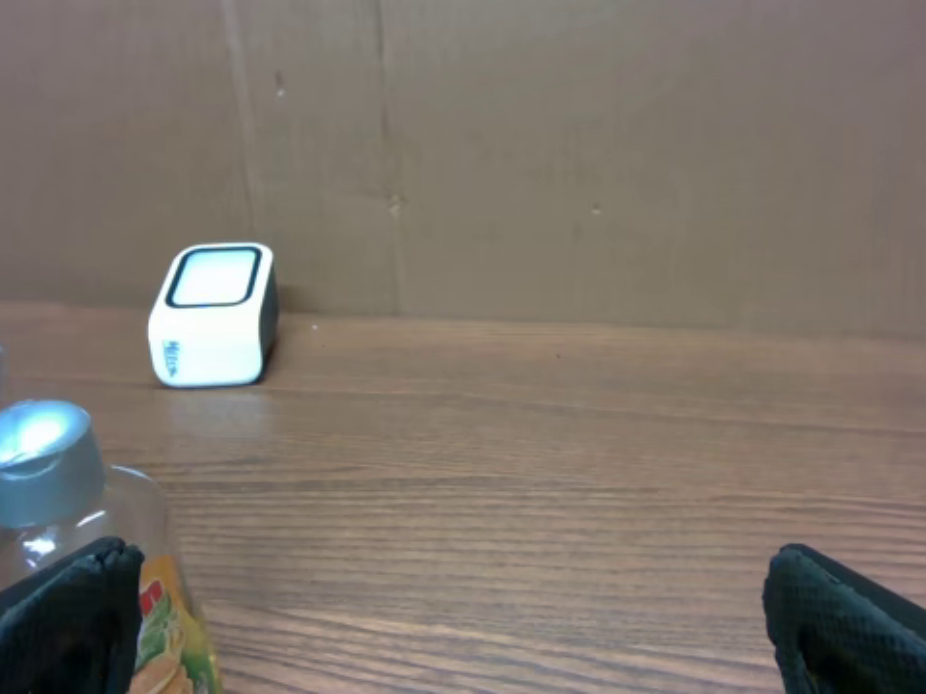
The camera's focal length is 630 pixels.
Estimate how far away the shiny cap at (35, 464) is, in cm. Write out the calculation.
True size ≈ 3.6 cm
Edge pixels: (15, 404), (54, 521)
Size in pixels = √((54 − 15)² + (521 − 404)²) = 123 px
Depth = focal length × true size / size in pixels = 630 × 3.6 / 123 = 18.4 cm
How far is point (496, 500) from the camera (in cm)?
38.9
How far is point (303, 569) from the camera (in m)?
0.339
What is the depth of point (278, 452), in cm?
43.8
